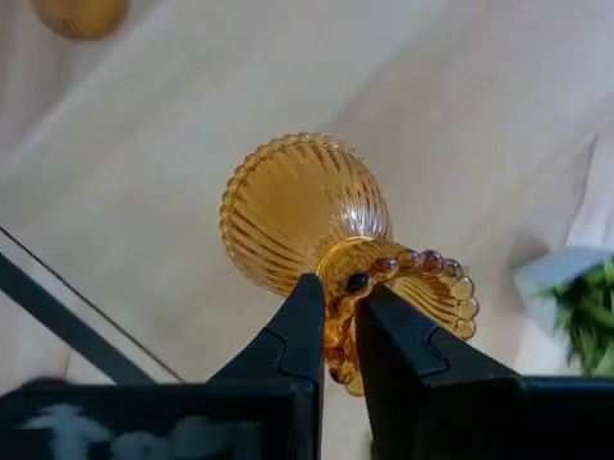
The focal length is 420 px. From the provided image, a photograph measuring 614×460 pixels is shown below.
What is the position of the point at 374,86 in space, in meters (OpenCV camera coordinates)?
(0.032, -0.070, 0.202)

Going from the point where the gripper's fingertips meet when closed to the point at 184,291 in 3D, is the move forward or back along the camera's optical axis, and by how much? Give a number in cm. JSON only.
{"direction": "forward", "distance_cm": 9.3}

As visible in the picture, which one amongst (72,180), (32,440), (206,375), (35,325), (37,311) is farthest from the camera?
(35,325)

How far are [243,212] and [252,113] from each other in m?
0.07

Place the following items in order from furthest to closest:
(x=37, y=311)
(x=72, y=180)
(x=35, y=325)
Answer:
(x=35, y=325) → (x=72, y=180) → (x=37, y=311)

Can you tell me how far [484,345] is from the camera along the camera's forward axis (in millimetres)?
400

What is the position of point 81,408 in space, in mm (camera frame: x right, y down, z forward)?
(-18, 15, 34)

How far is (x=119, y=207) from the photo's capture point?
0.19 meters

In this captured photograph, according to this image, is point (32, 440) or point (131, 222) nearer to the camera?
point (32, 440)

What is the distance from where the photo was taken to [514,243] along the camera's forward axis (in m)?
0.39

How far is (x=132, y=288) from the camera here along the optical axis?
0.20m

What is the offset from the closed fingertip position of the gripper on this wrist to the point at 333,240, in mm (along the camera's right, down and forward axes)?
(-2, -14, 17)

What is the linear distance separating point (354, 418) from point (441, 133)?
0.28m

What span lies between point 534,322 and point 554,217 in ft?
0.33

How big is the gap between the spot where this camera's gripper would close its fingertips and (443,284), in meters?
0.03

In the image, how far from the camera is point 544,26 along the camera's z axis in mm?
211

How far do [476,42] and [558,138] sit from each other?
0.224 feet

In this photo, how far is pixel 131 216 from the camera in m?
0.20

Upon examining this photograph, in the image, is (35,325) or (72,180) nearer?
(72,180)

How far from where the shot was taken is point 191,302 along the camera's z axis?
204 millimetres

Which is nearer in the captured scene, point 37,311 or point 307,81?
point 37,311

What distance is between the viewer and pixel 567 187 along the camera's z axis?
0.39 meters

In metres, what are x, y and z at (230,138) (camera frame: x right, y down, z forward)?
(-0.036, -0.043, 0.196)

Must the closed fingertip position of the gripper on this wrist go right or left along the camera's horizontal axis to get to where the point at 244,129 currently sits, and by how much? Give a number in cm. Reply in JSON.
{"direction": "left", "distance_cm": 3.9}

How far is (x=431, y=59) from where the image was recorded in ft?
0.67

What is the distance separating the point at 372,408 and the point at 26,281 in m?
0.14

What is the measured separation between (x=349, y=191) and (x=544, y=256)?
0.33 m
